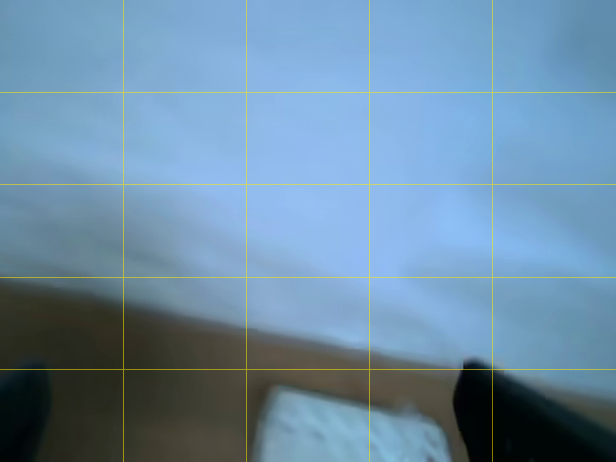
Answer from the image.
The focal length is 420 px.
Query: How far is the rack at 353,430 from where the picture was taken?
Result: 0.415 m, roughly.
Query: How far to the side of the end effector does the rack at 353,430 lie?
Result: Best guess: 0.091 m right.
